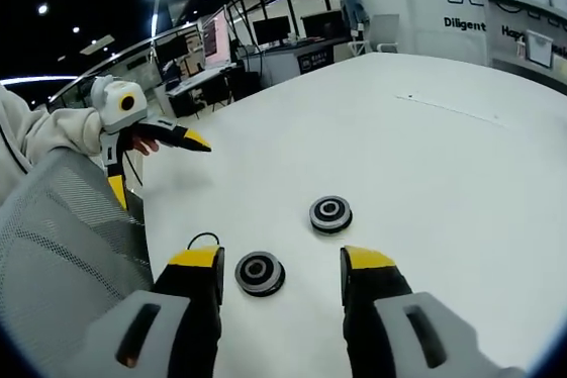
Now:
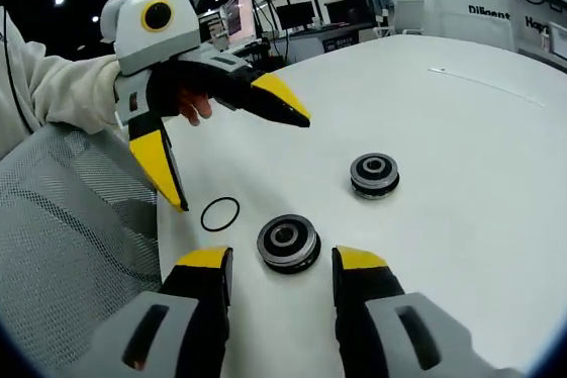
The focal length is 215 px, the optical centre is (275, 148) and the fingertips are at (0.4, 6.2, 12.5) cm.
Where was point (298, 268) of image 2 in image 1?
[269, 292]
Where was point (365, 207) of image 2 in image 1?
[323, 243]
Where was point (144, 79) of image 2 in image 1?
[116, 138]
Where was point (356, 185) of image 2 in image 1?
[314, 225]
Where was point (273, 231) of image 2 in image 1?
[247, 265]
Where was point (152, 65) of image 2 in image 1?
[122, 128]
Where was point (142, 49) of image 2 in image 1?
[118, 120]
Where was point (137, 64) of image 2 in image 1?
[115, 128]
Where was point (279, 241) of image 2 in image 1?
[252, 273]
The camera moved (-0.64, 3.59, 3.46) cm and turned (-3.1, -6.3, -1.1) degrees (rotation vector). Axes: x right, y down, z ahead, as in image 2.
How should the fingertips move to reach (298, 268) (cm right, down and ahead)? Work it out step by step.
Match in image 1: (269, 292)
Lens distortion: too large to triangulate
Estimated depth: about 12.3 cm
Right of the camera: about 1.5 cm
Down from the camera: about 7.8 cm
Offset = (right, down, depth) - fingertips = (1.5, 7.8, 12.3) - (0.4, 6.2, 12.5) = (1.1, 1.6, -0.2) cm
Between the fingers? maybe
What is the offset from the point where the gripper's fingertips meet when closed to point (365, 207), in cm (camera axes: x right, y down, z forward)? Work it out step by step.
Match in image 1: (323, 243)
Lens distortion: too large to triangulate
Estimated depth: about 15.7 cm
Right of the camera: about 7.2 cm
Down from the camera: about 4.8 cm
Offset = (right, down, depth) - fingertips = (7.2, 4.8, 15.7) - (0.4, 6.2, 12.5) = (6.8, -1.4, 3.2) cm
Between the fingers? no
